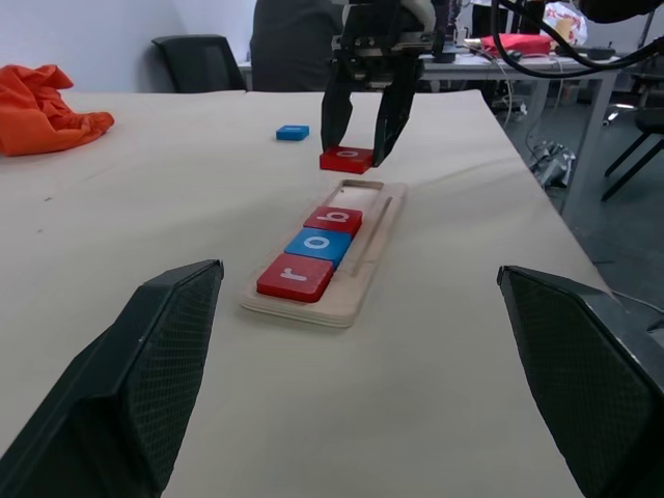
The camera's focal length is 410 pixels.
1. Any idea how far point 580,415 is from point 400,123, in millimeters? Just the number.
238
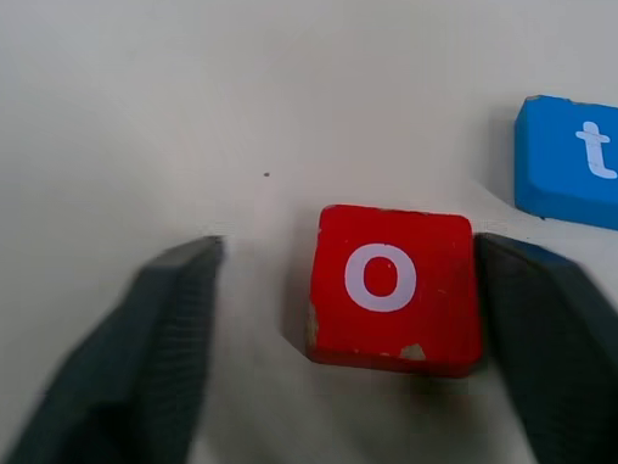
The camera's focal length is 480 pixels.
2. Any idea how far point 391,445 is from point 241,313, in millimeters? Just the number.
38
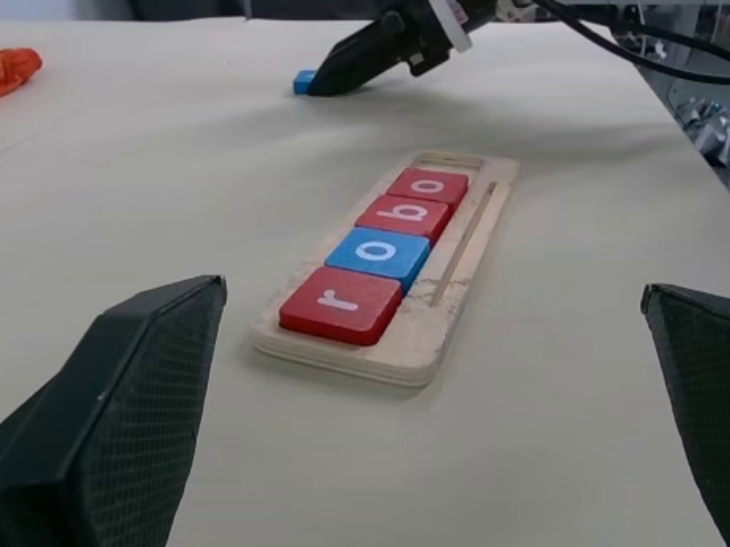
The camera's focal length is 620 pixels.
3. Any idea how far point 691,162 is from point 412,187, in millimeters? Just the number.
149
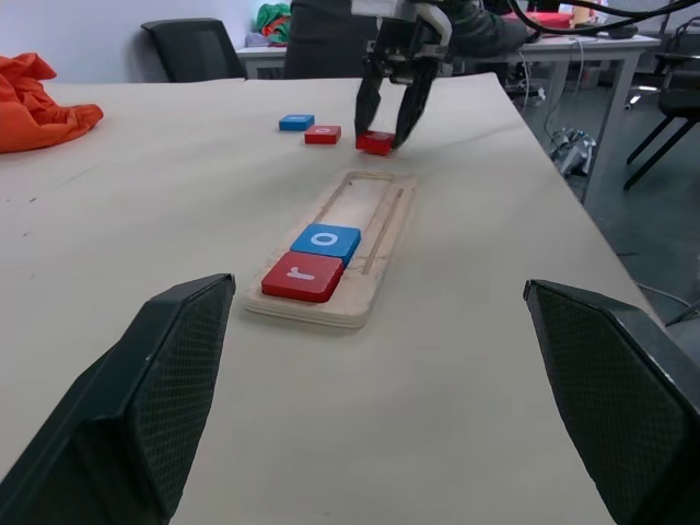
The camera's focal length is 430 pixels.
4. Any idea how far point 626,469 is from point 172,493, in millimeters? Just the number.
71
